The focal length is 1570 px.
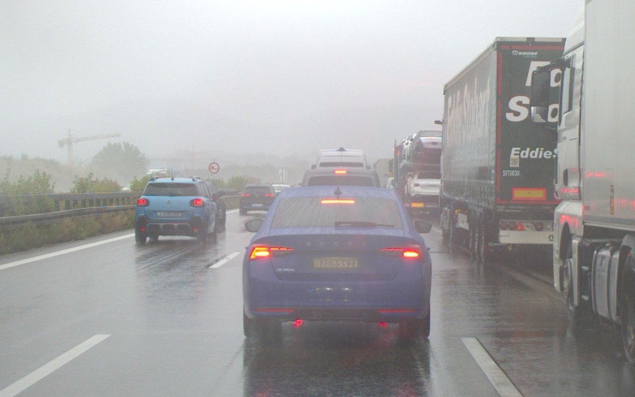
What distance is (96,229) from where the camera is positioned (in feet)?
134

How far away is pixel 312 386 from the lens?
45.2 ft

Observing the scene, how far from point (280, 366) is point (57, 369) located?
7.00 feet

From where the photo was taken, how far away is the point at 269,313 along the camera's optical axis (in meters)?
13.8

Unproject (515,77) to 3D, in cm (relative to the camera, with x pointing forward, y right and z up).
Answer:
(2608, 330, 200)

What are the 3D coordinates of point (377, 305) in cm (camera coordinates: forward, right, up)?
(1374, 52, -93)

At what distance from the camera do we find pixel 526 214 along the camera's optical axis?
2631 cm

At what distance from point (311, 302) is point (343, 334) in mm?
394

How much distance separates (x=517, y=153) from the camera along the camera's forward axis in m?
26.1

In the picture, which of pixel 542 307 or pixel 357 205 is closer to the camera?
pixel 357 205

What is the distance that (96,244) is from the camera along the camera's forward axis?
118ft

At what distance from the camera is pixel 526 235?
26425 millimetres

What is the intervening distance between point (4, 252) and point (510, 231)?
32.6 feet

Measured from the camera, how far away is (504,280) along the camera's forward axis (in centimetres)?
2626

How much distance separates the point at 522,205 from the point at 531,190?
0.98 feet

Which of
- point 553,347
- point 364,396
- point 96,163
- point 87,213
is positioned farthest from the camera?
point 87,213

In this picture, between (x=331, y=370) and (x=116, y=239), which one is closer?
(x=331, y=370)

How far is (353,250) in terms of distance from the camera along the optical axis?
45.3 ft

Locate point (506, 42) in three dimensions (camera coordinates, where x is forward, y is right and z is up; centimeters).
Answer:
(2627, 318, 261)

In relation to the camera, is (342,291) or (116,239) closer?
(342,291)

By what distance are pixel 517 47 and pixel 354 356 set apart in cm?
1351

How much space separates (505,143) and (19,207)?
12899mm

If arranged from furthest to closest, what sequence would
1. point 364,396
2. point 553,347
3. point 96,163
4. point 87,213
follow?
point 87,213 > point 96,163 > point 553,347 > point 364,396
